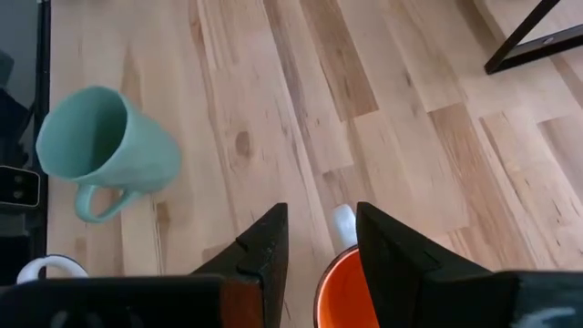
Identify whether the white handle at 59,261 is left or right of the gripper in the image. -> left
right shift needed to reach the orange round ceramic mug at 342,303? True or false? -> True.
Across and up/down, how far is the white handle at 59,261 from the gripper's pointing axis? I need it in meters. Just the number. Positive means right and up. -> -0.226, -0.118
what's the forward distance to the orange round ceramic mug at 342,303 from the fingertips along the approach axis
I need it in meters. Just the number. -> 0.054
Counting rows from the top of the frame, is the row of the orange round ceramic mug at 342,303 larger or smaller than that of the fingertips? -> Larger.
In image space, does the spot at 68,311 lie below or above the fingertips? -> Below.
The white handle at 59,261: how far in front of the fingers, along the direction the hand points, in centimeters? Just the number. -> 12.2
